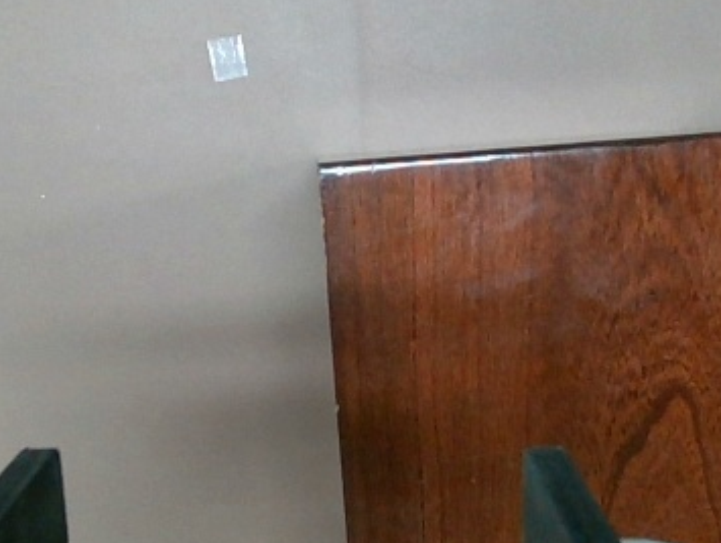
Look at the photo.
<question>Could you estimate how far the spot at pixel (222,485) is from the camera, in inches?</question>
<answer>23.2</answer>
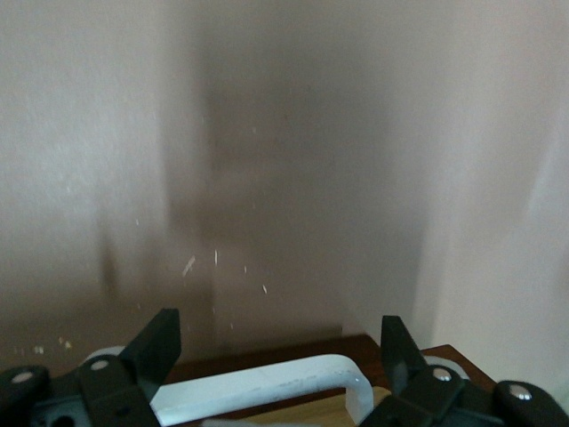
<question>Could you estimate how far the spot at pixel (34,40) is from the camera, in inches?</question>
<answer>7.8</answer>
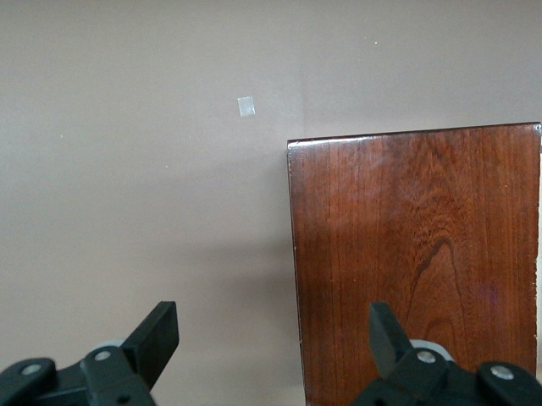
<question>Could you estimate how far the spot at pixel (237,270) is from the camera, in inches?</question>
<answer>22.3</answer>
